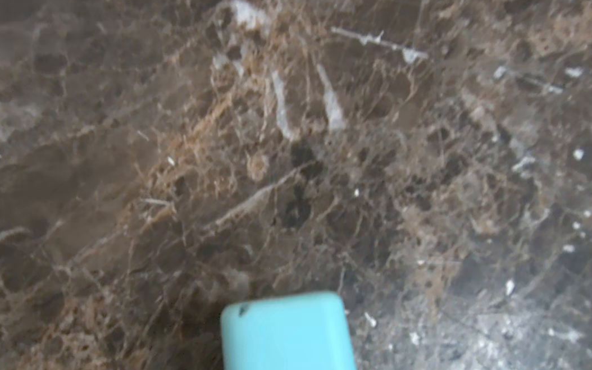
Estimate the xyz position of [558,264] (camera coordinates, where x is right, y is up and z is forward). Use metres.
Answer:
(0.081, -0.024, 0.130)

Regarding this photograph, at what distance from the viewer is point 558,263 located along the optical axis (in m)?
0.130

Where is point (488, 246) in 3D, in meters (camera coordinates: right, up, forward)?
(0.060, -0.019, 0.128)

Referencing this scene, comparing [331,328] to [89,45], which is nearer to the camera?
[331,328]

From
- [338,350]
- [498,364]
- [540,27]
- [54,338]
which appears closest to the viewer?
[338,350]

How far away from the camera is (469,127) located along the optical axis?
140 mm

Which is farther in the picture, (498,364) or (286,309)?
(498,364)

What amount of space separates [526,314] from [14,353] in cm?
15.3

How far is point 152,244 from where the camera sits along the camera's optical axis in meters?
0.110

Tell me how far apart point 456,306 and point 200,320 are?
0.078 metres

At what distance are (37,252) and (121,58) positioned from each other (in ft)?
0.217

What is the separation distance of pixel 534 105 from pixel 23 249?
0.174m

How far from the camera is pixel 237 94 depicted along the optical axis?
130 mm

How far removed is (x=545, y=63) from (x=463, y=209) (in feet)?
0.203

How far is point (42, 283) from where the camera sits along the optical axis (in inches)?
3.97

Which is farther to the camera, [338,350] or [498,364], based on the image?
[498,364]

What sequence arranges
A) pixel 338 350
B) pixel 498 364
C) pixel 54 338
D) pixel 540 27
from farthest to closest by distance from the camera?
pixel 540 27 → pixel 498 364 → pixel 54 338 → pixel 338 350

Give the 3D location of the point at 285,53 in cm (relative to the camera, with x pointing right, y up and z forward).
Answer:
(-0.5, 4.2, 13.7)

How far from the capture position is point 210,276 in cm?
11.0

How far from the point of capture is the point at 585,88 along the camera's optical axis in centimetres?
15.2

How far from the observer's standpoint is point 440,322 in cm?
11.8

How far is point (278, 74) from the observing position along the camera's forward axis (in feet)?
0.441

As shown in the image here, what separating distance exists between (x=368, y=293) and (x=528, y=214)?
59 millimetres
